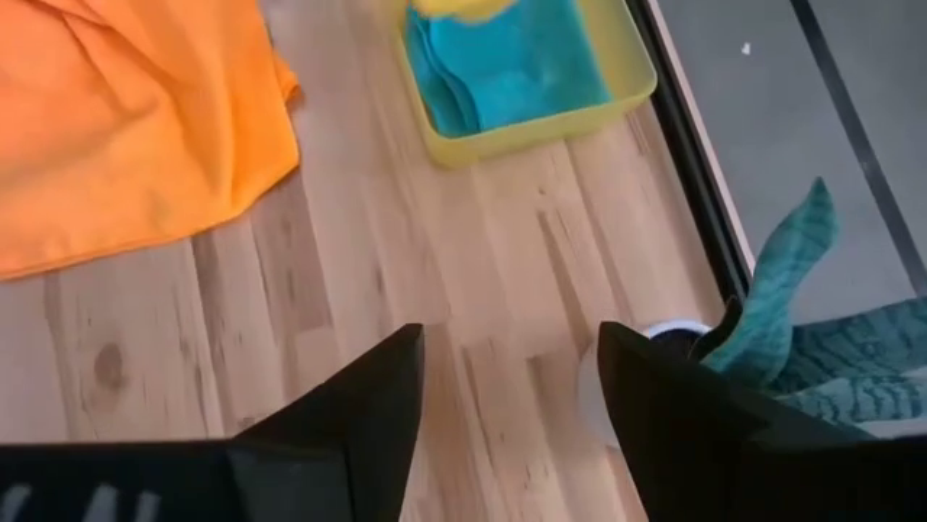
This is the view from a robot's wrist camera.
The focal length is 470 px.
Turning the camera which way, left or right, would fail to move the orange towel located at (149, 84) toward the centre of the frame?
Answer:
Right
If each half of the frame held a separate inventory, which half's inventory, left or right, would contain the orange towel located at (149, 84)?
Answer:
Left
